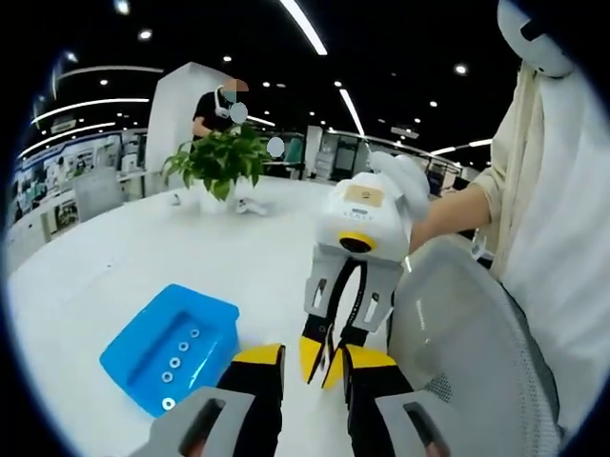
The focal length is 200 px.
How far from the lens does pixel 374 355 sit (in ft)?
0.295

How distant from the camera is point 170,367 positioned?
0.165 meters

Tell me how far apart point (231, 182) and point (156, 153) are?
273.6 cm

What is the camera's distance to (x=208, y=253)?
0.422m

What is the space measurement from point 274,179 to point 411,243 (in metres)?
1.540

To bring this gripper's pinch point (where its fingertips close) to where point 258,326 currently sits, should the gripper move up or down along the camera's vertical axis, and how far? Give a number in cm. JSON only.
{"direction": "down", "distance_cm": 5.6}

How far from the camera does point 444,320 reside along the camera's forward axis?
0.811 feet

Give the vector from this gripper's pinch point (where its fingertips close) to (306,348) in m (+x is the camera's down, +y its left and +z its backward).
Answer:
(0.032, 0.012, -0.048)

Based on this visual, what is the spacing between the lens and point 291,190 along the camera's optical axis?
1.190m

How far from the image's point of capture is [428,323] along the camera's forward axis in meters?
0.273

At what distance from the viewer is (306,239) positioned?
57.4cm

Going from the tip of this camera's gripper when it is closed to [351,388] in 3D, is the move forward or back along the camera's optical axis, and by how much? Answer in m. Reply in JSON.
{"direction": "back", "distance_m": 0.045}

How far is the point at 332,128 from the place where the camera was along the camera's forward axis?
494.2cm

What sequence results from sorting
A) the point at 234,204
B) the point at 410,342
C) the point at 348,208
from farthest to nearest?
the point at 234,204 → the point at 410,342 → the point at 348,208

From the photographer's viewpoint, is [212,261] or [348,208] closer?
[348,208]

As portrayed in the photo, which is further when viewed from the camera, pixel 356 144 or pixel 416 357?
pixel 356 144

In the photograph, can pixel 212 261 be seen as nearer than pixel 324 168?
Yes

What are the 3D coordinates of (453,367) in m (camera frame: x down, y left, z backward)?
(0.158, -0.181, -0.186)

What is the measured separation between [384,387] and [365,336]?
99 millimetres

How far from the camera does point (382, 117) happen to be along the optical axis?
3.774 meters

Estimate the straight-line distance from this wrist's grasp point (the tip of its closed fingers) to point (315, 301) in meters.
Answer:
0.062

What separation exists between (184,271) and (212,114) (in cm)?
144.3

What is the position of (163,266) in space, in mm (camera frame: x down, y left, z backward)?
(39, 330, -343)

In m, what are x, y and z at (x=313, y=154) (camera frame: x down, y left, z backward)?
(-2.724, 0.088, -5.434)

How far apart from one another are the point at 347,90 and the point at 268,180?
118.75 inches

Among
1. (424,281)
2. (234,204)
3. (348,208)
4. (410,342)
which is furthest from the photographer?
(234,204)

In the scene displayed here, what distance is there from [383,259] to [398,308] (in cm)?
23.9
